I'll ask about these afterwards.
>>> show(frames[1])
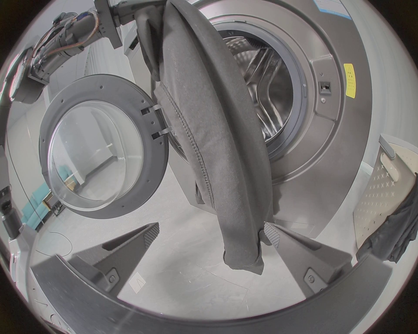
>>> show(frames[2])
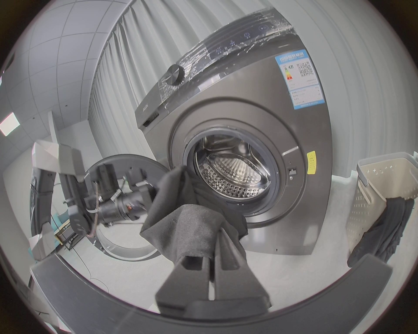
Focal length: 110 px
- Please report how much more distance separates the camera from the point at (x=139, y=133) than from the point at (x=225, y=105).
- 1008mm
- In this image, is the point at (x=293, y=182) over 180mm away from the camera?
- yes
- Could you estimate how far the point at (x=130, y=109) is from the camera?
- 1136mm
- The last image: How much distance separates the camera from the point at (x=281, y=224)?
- 312mm
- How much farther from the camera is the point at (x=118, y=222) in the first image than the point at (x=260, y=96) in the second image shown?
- 421mm
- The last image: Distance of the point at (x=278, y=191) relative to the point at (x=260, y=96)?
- 239mm
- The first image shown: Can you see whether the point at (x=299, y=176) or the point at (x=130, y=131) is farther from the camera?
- the point at (x=130, y=131)
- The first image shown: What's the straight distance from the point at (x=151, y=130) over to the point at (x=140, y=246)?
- 306mm
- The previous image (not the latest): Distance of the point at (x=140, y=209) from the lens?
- 680mm
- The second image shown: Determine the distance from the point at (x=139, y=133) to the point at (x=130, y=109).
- 333mm
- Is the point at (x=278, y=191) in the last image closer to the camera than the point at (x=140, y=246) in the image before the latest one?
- no
